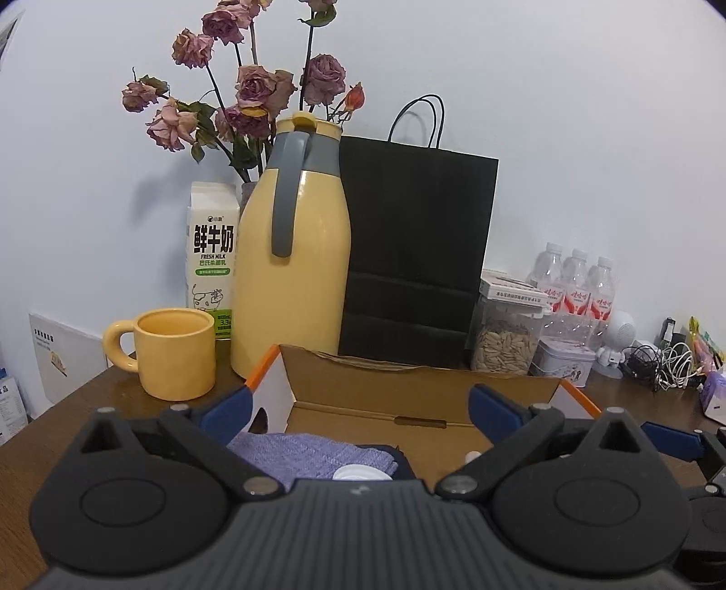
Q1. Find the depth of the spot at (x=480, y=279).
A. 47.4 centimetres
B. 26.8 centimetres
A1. A

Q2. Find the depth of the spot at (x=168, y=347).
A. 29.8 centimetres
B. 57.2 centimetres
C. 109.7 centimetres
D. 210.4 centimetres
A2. A

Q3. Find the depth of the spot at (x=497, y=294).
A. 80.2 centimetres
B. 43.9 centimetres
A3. B

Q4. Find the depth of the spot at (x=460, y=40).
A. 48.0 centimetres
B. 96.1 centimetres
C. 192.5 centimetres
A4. A

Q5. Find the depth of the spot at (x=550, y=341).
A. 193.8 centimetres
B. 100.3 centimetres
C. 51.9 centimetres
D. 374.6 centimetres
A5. C

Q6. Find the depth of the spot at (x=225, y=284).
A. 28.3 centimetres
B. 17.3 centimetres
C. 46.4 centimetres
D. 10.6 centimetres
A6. C

